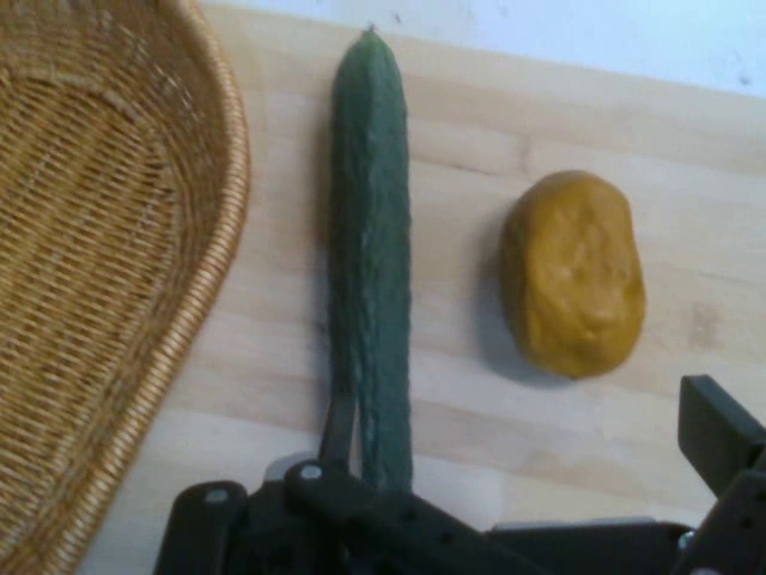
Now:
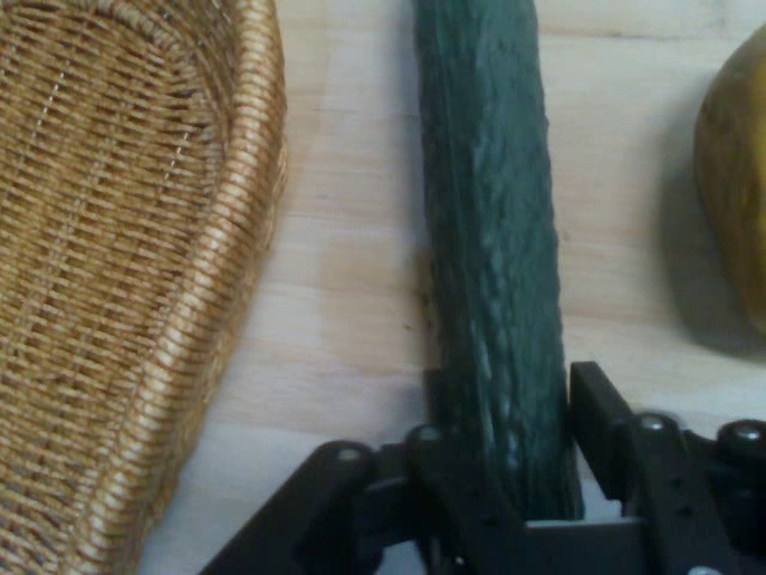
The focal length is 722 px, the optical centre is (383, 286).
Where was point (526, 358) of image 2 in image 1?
[385, 371]
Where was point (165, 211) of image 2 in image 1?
[136, 250]
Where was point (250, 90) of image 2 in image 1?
[233, 187]
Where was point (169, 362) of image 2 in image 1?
[167, 357]
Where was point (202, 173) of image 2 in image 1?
[167, 225]
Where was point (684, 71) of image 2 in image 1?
[498, 195]
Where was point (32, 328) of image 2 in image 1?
[24, 328]
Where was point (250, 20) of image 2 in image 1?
[236, 143]
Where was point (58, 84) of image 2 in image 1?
[54, 145]
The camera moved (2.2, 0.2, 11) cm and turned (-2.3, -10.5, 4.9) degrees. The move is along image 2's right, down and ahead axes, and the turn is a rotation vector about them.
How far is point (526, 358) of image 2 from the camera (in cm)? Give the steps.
Same point in image 1: (385, 371)
Lens distortion: small
Without the rotation = (385, 371) rotated by (2.3, 10.5, -4.9) degrees = (525, 337)
Shift in y = 337 - 358 = -21 px
Pixels from centre = 337 - 286 = 51 px
Depth = (focal length * move down - pixels from centre * move ahead) / shift = (722 * 0.2 - 51 * 11) / (-21) = (144.4 - 561) / (-21) = -416.6 / (-21) = 19.8 cm
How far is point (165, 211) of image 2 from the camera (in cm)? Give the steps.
Same point in image 1: (136, 250)
Lens distortion: small
Without the rotation = (136, 250) rotated by (2.3, 10.5, -4.9) degrees = (273, 238)
Shift in x = 273 - 165 = 108 px
Pixels from centre = 273 - 383 = -110 px
Depth = (focal length * move right - pixels from centre * move ahead) / shift = (722 * 2.2 - (-110) * 11) / 108 = (1588.4 - (-1210)) / 108 = 2798.4 / 108 = 25.9 cm
